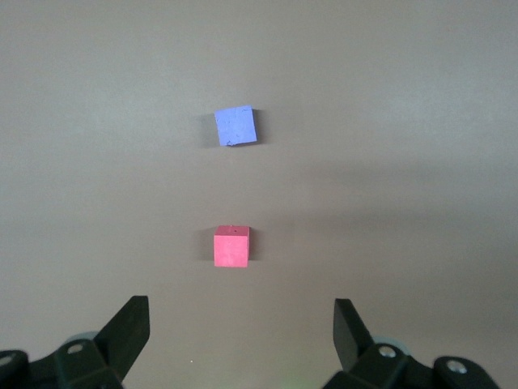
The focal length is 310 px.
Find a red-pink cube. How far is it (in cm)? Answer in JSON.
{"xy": [232, 247], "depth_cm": 56.0}
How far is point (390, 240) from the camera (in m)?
0.614
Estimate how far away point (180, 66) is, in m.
0.558
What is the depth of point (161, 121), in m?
0.576
